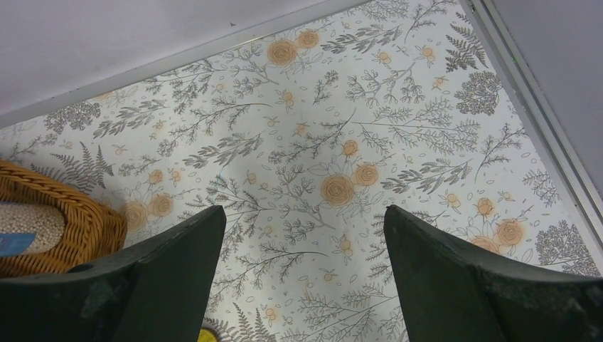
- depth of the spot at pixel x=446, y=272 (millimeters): 83
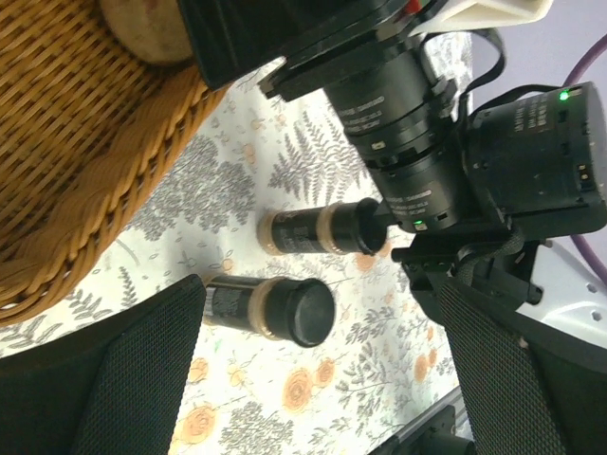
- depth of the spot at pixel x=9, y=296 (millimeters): 166
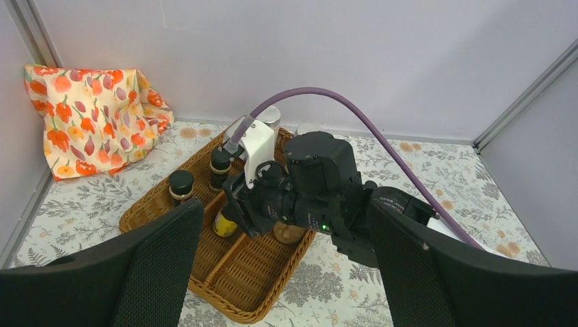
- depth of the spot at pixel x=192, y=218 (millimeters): 131
